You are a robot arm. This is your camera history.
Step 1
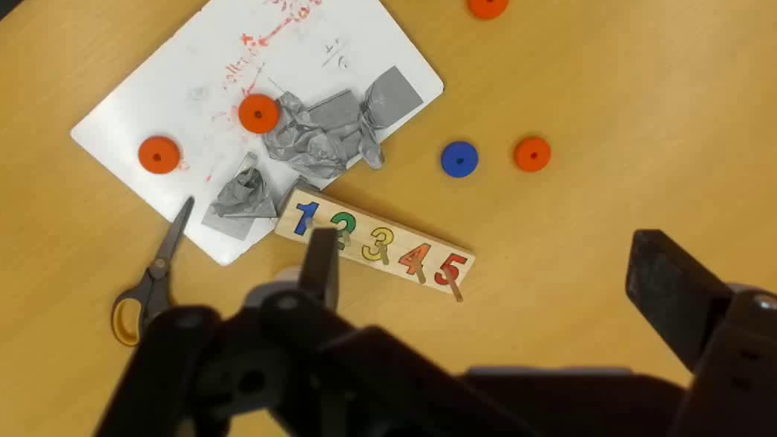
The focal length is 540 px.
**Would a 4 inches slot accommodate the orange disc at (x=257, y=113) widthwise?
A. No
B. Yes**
B.

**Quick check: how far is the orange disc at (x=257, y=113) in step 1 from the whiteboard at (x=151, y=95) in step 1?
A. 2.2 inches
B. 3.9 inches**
B.

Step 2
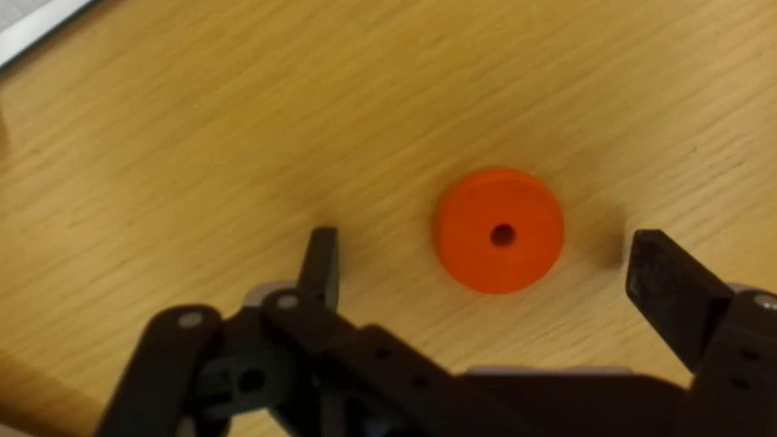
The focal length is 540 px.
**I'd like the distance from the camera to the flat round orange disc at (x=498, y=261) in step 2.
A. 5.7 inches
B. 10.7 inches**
A.

